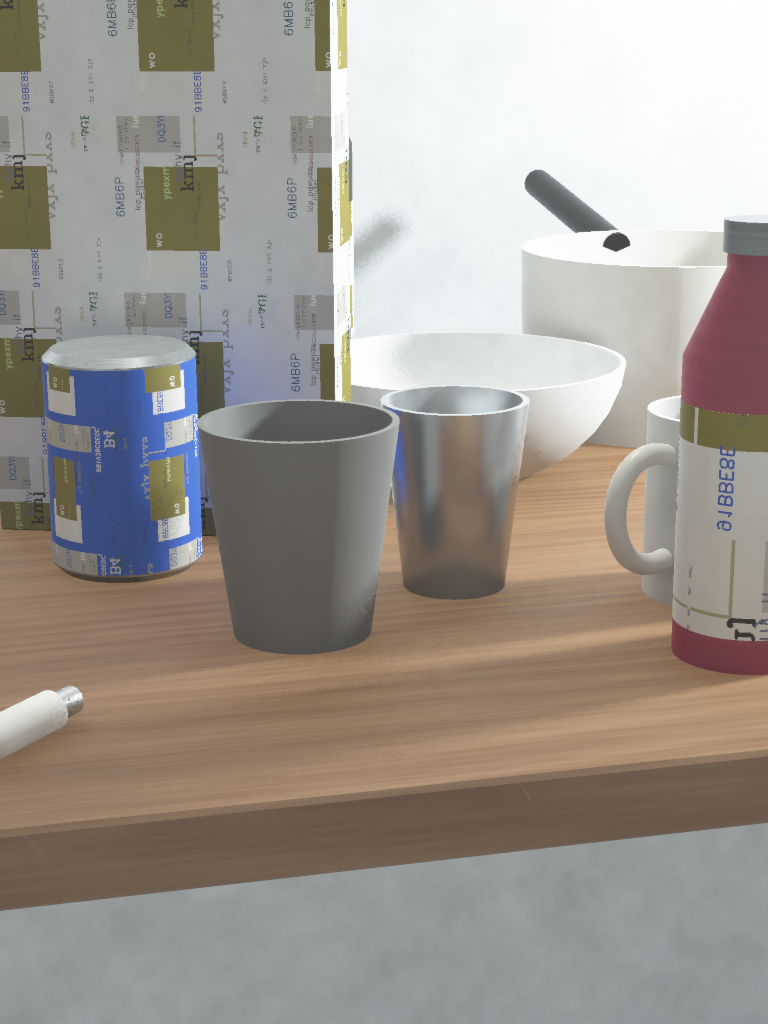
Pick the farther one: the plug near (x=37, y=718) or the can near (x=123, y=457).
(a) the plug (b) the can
(b) the can
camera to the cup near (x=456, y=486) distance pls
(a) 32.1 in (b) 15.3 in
(a) 32.1 in
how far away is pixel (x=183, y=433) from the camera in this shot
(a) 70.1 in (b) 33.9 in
(b) 33.9 in
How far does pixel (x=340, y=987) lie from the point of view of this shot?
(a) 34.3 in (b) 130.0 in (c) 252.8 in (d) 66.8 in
(d) 66.8 in
